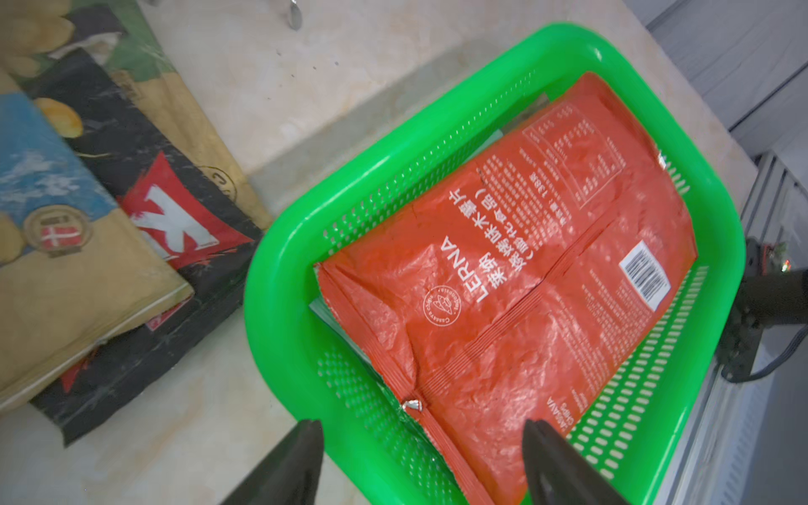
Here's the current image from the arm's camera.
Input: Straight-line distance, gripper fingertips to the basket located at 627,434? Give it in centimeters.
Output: About 19.3 cm
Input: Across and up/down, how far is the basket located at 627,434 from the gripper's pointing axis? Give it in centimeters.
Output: Right: 15.1 cm; down: 10.0 cm
